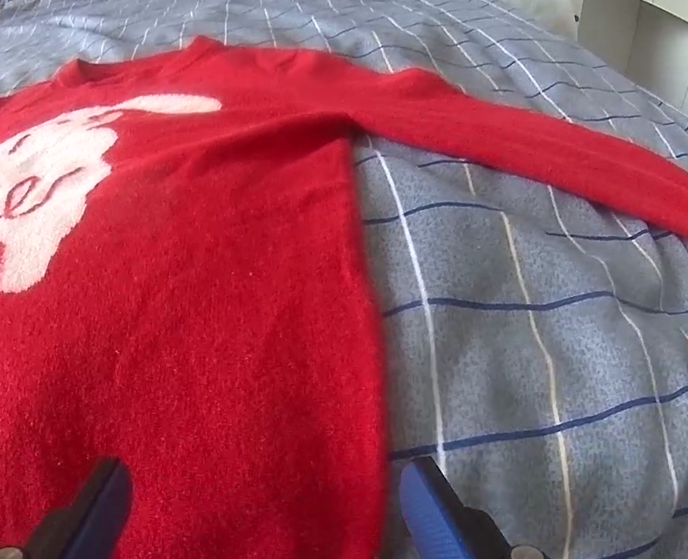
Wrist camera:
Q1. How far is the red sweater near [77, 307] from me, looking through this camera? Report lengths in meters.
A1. 0.154

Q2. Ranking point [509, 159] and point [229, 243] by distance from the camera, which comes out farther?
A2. point [509, 159]

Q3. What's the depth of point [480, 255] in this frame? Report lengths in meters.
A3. 0.190

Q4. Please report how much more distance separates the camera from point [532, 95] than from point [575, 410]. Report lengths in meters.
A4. 0.227

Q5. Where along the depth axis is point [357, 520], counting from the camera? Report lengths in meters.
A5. 0.127

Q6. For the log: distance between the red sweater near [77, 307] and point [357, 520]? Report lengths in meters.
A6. 0.126

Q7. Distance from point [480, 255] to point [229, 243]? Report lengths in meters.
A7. 0.103

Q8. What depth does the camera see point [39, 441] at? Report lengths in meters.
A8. 0.122

